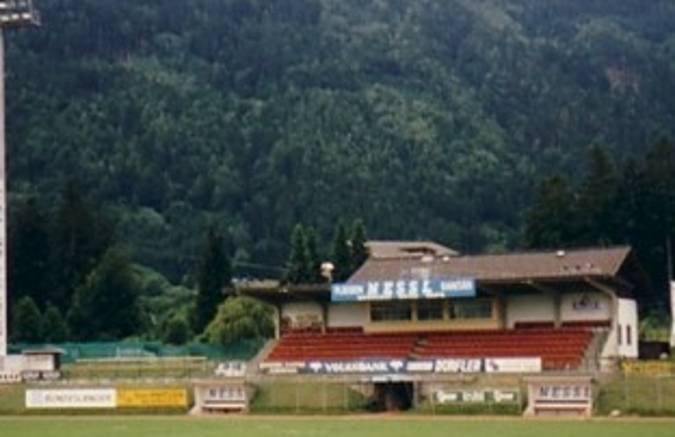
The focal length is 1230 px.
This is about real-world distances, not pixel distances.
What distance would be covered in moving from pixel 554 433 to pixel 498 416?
1044cm

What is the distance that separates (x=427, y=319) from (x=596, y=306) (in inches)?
345

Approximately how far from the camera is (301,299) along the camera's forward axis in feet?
215

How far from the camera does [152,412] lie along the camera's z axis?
5243 centimetres

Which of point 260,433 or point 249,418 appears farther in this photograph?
point 249,418

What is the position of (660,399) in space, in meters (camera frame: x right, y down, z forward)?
(11.89, 6.64, 44.44)

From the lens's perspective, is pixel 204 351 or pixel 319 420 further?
pixel 204 351

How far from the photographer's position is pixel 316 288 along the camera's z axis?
63.2 metres

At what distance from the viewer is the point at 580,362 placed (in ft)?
175

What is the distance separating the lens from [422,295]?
6078 cm

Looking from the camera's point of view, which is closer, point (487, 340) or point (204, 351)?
point (487, 340)

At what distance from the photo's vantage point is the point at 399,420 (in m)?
45.5

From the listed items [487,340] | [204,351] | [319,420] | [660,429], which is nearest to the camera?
[660,429]

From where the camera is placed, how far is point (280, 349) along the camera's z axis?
62.1 meters

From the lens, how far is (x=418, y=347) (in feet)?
192

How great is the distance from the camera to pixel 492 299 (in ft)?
198

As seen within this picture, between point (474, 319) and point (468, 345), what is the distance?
3433mm

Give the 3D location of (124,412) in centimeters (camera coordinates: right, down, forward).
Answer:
(-908, 827, 5249)

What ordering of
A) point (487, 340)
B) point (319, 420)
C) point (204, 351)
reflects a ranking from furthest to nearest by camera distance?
point (204, 351)
point (487, 340)
point (319, 420)

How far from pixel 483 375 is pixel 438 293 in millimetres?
10910

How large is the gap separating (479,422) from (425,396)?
698 centimetres

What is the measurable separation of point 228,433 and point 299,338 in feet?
78.6

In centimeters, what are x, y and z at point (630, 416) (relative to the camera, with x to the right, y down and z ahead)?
(1071, 723, 4420)
